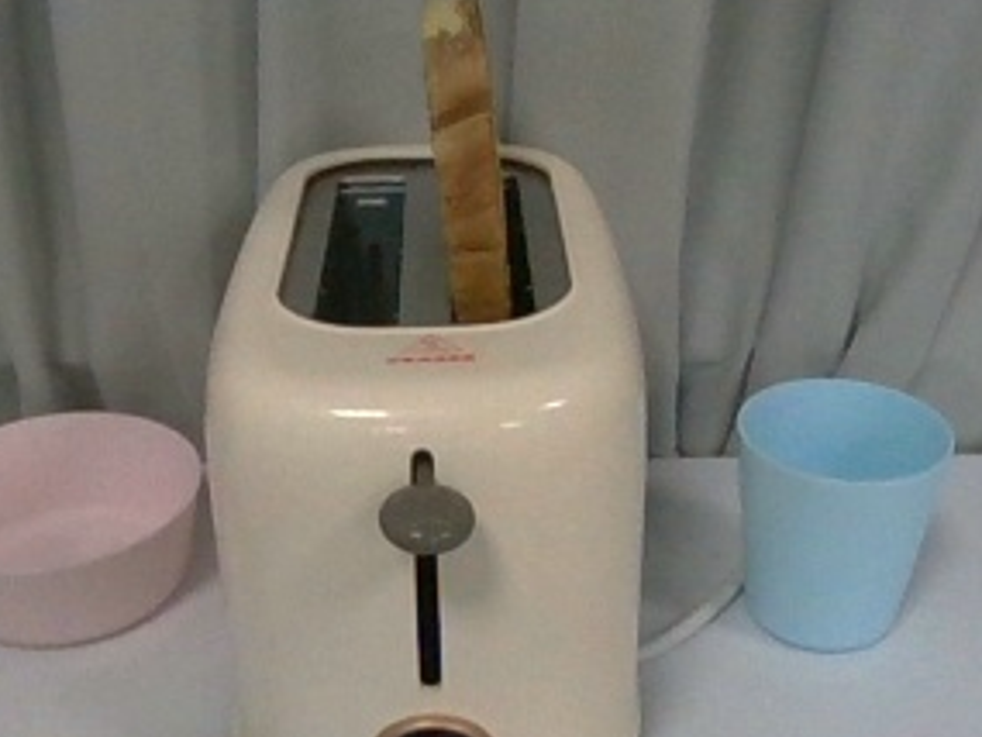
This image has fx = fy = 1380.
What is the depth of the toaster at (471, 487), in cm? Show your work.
Physical size: about 12.1 cm
Edge pixels: (211, 487), (642, 487)
Size in the image = 642 - 211 = 431 px
Depth = focal length * physical size / size in the image = 1380 * 12.1 / 431 = 38.7 cm
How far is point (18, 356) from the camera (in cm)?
57.6
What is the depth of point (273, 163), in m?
0.52
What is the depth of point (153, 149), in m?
0.52
